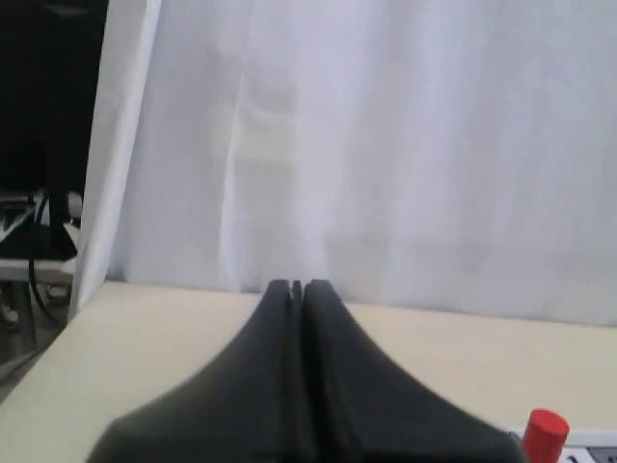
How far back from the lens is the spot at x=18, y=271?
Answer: 0.756 m or so.
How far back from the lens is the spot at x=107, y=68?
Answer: 0.612 m or so.
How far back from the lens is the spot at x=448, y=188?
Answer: 0.682 m or so.
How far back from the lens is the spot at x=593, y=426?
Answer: 0.529 m or so.
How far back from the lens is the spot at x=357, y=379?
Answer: 0.072 m or so.
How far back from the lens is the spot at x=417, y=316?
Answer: 0.720 m or so.
